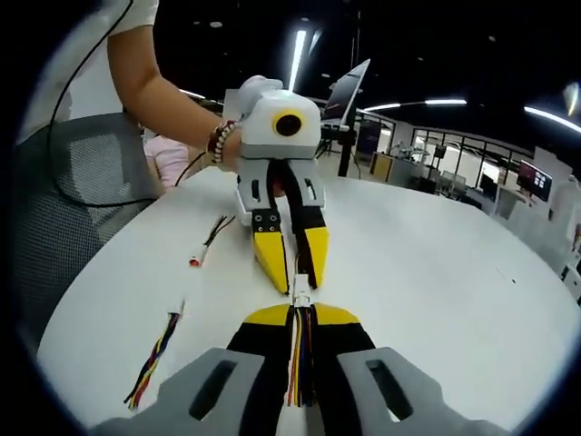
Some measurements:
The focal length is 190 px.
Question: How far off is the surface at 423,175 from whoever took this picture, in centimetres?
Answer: Its depth is about 402.7 cm.

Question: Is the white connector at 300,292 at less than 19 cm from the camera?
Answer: yes

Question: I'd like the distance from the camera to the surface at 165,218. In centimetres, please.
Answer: 21.2 cm from the camera.

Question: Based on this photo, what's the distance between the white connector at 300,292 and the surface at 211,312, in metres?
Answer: About 0.065 m, straight-line.

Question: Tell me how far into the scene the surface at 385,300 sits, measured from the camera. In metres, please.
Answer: I'd say 0.143 m.

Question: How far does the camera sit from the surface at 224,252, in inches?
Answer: About 6.9 in.

